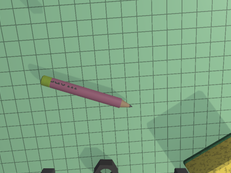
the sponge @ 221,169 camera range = 8.4 inches.
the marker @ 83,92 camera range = 8.6 inches.
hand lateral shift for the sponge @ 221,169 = Right by 4.4 inches.
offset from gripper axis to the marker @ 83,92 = Left by 1.3 inches, up by 1.9 inches.
